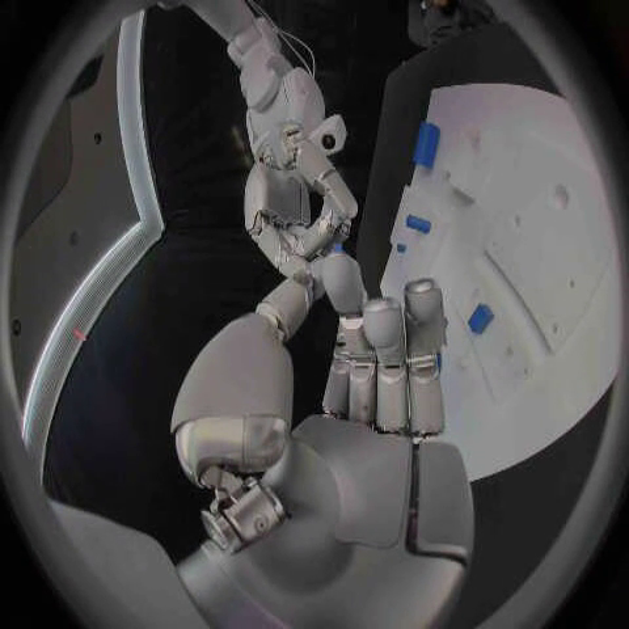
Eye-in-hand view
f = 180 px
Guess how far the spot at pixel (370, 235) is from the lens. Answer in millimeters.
593
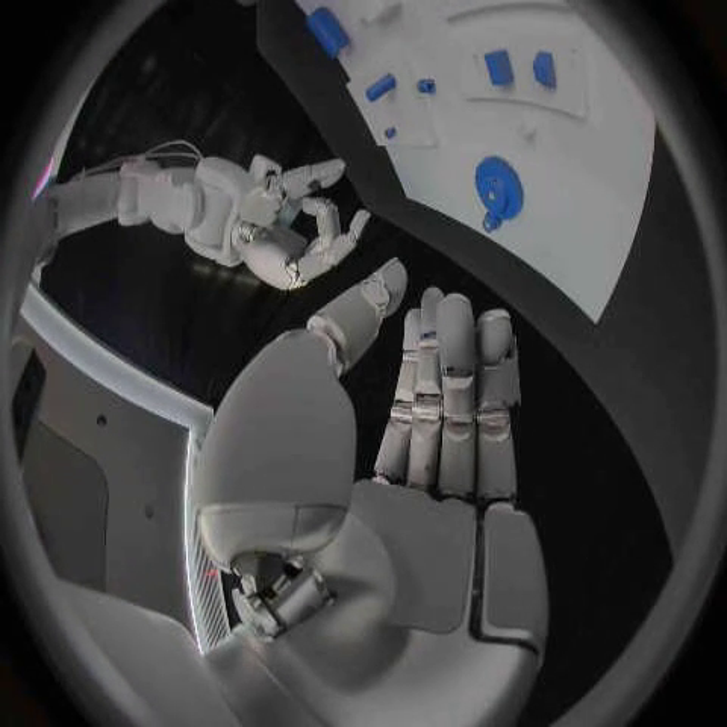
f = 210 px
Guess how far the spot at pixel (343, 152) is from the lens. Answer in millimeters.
482
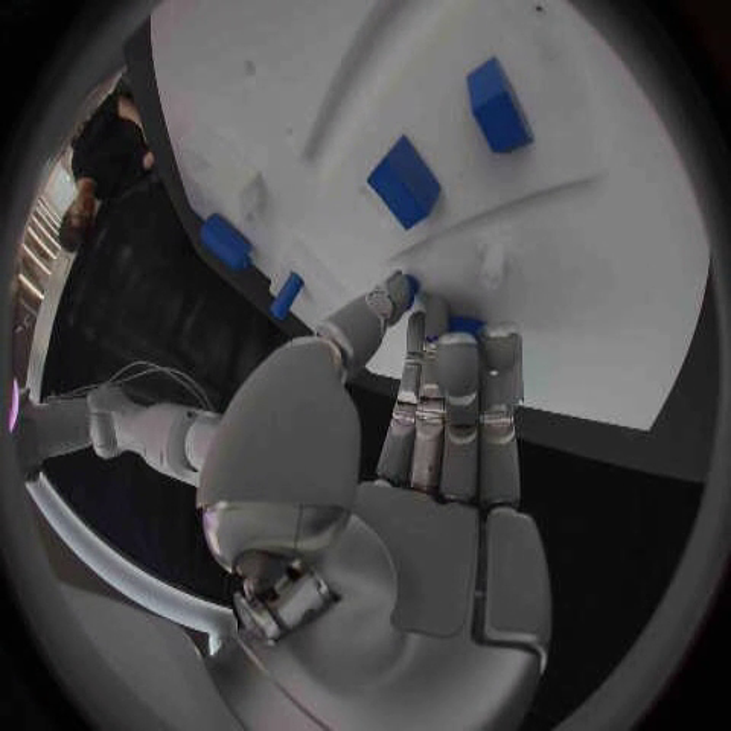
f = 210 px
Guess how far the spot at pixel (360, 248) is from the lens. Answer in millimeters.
124
